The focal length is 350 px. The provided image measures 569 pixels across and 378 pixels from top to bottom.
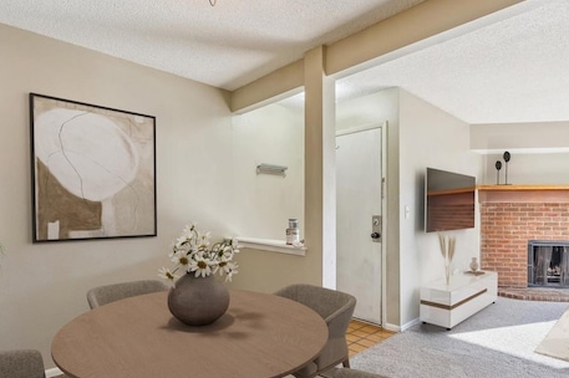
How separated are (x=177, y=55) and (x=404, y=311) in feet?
10.4

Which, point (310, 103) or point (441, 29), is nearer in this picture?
point (441, 29)

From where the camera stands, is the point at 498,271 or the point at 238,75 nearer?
the point at 238,75

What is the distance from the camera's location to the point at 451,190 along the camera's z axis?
4.08m

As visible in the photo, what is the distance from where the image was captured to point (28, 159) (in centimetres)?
224

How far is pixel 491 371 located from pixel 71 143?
355 centimetres

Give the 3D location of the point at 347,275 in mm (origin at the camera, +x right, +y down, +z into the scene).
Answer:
(685, 973, 3907)

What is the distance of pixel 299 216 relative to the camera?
4477 mm

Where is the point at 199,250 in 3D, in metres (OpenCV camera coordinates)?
(-0.36, 0.26, 1.42)

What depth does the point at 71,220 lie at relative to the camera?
241cm

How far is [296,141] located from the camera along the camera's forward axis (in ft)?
14.7

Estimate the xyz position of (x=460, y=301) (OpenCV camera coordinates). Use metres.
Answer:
(1.77, 1.16, 3.72)

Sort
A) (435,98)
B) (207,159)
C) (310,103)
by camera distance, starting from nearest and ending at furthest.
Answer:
1. (310,103)
2. (207,159)
3. (435,98)

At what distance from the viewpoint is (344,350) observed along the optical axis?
5.93 feet

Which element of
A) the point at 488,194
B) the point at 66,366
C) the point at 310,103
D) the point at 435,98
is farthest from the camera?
the point at 488,194

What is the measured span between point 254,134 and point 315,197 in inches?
57.7

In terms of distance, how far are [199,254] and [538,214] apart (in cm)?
588

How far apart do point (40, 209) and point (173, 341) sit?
1.75m

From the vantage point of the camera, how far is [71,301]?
2.40 meters

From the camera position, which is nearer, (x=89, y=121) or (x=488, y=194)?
(x=89, y=121)

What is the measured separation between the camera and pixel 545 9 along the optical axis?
251 cm

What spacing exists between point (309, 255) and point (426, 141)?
7.18 ft

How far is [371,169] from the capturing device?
3.83m
